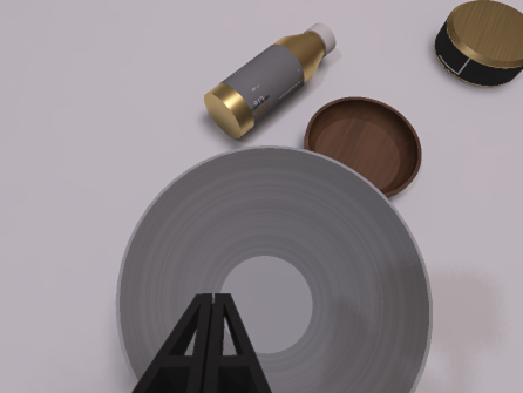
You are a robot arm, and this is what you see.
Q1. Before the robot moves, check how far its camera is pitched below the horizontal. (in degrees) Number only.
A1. 68

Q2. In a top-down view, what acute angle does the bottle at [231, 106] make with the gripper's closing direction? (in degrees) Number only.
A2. 44

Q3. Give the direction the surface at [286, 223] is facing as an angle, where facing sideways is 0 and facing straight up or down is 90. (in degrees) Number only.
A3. 33

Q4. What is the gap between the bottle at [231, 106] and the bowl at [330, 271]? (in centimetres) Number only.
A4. 6.6

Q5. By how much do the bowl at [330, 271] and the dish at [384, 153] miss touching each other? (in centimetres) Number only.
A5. 4.4

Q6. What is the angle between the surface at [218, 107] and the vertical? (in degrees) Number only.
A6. 1

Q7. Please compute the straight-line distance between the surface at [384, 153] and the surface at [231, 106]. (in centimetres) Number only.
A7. 14.0

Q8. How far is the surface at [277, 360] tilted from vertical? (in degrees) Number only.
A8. 34

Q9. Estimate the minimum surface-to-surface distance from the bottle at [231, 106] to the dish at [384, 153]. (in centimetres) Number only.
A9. 2.7

